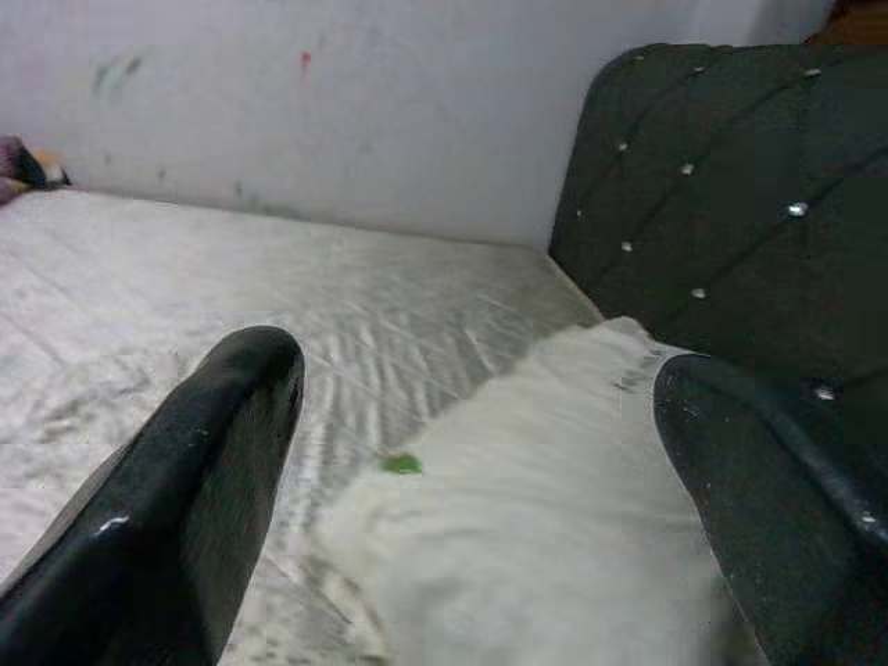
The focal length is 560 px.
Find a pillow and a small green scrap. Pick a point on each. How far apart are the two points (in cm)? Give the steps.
Pillow: at (541, 527), depth ≈ 44.4 cm
Small green scrap: at (403, 465), depth ≈ 52.2 cm
Gap across the image ≈ 12.0 cm
Depth gap = 52.2 - 44.4 = 7.8 cm
Total distance = √(gap across the image² + depth gap²) = √(12.0² + 7.8²) = 14.3 cm
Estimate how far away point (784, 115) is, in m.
0.805
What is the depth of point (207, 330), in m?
0.894
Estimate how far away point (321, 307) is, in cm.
104.2
